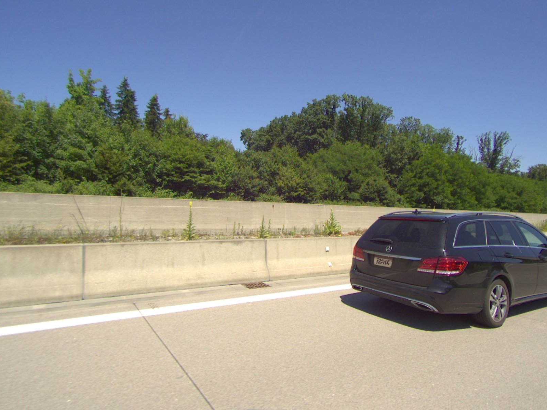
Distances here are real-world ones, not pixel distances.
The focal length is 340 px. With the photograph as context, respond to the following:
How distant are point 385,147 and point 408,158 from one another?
5.78 metres

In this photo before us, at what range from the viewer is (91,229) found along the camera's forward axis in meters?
7.32

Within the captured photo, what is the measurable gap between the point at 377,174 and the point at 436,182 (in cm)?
866

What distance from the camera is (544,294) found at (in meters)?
6.48

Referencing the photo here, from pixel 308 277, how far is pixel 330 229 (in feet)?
1.83

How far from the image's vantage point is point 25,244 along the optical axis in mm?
5873

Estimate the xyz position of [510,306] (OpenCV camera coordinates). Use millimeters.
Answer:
(3349, 1387, 4944)

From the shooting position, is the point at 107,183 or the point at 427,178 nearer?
the point at 107,183

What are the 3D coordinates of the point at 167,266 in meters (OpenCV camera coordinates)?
(-1.95, 1.07, 6.03)

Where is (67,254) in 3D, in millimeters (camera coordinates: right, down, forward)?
(-3306, 756, 5210)

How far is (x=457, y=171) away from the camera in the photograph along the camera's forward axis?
55.1 metres

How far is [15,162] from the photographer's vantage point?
25.6 m

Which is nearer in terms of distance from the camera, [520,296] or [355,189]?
[520,296]

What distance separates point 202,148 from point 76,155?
11.5 meters

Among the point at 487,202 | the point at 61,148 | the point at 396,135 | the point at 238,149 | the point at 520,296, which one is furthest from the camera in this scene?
the point at 487,202

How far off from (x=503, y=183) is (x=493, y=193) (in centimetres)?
338

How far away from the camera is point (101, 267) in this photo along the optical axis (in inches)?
214

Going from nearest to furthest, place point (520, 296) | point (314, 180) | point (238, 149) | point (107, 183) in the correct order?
point (520, 296) < point (107, 183) < point (238, 149) < point (314, 180)

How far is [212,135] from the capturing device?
36133 mm

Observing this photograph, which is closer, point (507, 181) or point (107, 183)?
point (107, 183)

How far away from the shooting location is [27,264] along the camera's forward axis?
16.1 ft

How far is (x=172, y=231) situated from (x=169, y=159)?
24.9 metres

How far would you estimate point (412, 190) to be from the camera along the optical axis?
53299 millimetres
